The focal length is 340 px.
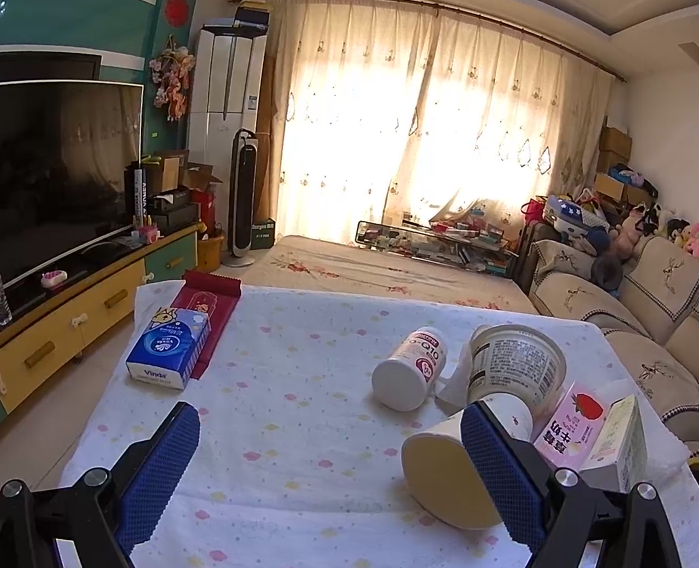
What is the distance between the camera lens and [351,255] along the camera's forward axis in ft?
7.780

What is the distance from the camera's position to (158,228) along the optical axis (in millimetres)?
1633

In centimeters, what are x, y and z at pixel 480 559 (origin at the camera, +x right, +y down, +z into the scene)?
(8.6, 16.5, 14.3)

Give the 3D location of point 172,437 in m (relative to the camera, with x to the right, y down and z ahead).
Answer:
(-0.051, 0.044, 0.080)

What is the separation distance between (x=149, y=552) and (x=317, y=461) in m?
0.129

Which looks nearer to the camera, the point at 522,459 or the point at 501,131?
the point at 522,459

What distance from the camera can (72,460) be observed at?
0.148 meters

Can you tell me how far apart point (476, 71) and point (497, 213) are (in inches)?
48.96

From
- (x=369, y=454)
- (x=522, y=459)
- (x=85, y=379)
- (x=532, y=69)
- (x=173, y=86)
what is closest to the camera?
(x=522, y=459)

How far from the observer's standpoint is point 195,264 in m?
2.015

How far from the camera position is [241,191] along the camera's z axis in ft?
7.340

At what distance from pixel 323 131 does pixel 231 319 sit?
2.625m

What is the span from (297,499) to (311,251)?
2.205 metres

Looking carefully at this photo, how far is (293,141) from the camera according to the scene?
104.12 inches

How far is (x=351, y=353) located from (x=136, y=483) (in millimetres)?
270

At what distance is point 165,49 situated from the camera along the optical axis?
1.628 metres

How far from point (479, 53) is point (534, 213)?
55.76 inches

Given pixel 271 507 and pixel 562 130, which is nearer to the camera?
pixel 271 507

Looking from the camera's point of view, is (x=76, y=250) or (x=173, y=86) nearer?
(x=76, y=250)

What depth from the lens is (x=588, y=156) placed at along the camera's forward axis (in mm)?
2274

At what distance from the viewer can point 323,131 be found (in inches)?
102.28

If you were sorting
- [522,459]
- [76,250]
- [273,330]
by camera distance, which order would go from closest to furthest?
[522,459] < [273,330] < [76,250]

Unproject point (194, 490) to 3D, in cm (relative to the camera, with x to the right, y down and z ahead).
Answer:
(-9.5, 12.6, 16.3)
